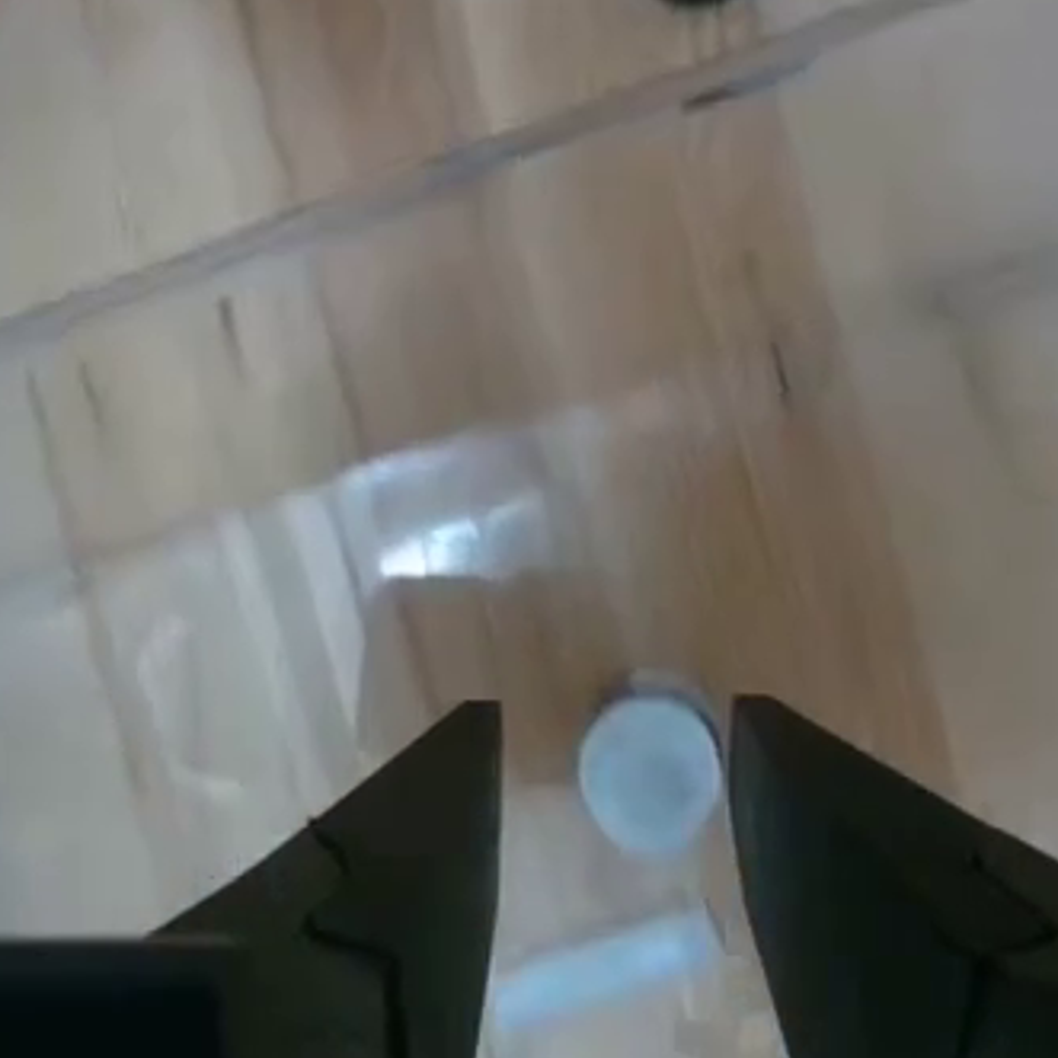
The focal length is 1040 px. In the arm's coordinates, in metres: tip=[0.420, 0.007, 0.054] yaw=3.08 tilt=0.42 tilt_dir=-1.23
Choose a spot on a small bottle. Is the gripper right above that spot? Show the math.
Small bottle: pixel (647, 768)
Going straight down, the gripper lands at: (648, 714)
Gap right in the image ≈ -0.001 m
Gap up in the image ≈ -0.008 m
Image right, in the arm's axes = (cos(yaw), sin(yaw)) = (cos(3.08), sin(3.08)) = (-0.998, 0.062)
Image up, in the arm's axes = (-sin(yaw), cos(yaw)) = (-0.062, -0.998)
Move = gap right × image right + gap up × image up = -0.001 × (-0.998, 0.062) + (-0.008) × (-0.062, -0.998) = (0.001, 0.008) m
New position = tip + move = (0.420, 0.007) + (0.001, 0.008) = (0.421, 0.015) m
Distance to move = √(0.001² + 0.008²) = 0.008 m
Lined up (within 0.02 m)? 0.008 < 0.02, so yes
